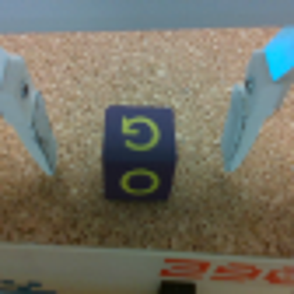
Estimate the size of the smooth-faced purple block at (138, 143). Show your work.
True size: about 4.6 cm
Edge pixels: (138, 106), (138, 197)
Size in the image = 197 - 106 = 91 px
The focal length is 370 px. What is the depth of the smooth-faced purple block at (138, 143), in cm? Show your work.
Distance = focal length * true size / size in the image = 370 * 4.6 / 91 = 18.7 cm
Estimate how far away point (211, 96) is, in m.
0.248
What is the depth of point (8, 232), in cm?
17.8
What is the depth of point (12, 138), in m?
0.213
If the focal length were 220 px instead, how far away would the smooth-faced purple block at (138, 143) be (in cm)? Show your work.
Distance = focal length * true size / size in the image = 220 * 4.6 / 91 = 11.1 cm
